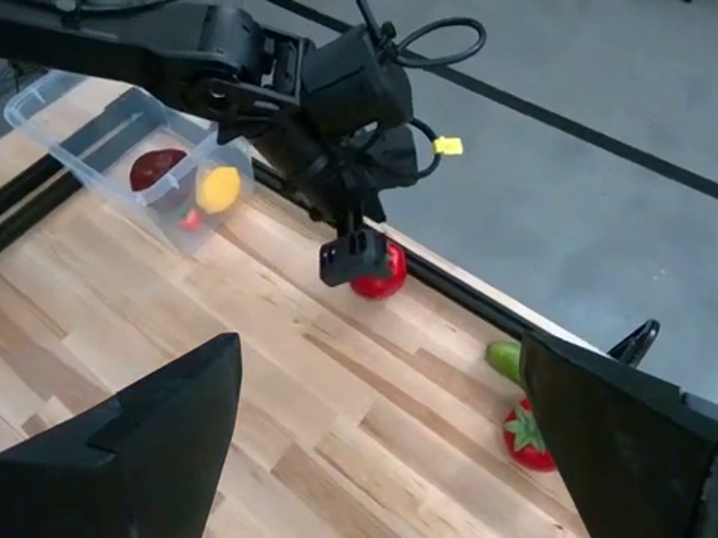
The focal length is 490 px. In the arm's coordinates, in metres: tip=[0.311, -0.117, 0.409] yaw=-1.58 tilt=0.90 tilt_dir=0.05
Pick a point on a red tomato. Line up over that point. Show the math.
Red tomato: at (522, 434)
Going straight down, the gripper lands at: (389, 510)
Error right in the picture ≈ 0.124 m
Error up in the picture ≈ 0.058 m
Picture right, in the arm's axes = (cos(yaw), sin(yaw)) = (cos(-1.58), sin(-1.58)) = (-0.009, -1.000)
Picture up, in the arm's axes = (-sin(yaw), cos(yaw)) = (1.000, -0.009)
Move = error right · picture right + error up · picture up = 0.124 · (-0.009, -1.000) + 0.058 · (1.000, -0.009) = (0.057, -0.125) m
Goal = tip + move = (0.311, -0.117) + (0.057, -0.125) = (0.368, -0.242) m
Distance to move = √(0.057² + (-0.125)²) = 0.137 m
Lined up already (within 0.02 m)? 0.137 ≥ 0.02, so no
